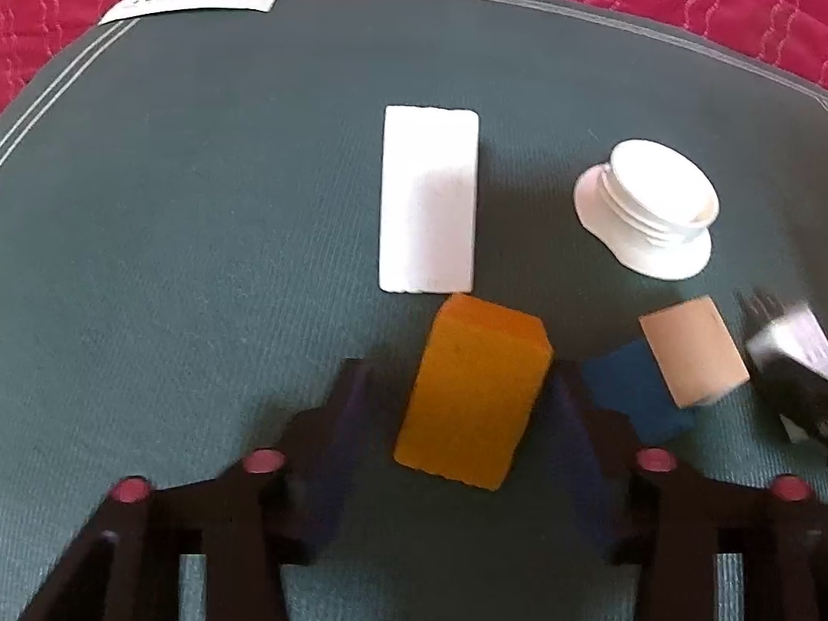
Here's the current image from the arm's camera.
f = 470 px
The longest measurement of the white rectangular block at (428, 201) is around 0.060 m.
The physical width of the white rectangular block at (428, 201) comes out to 0.030 m.
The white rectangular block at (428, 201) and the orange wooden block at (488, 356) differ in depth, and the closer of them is the orange wooden block.
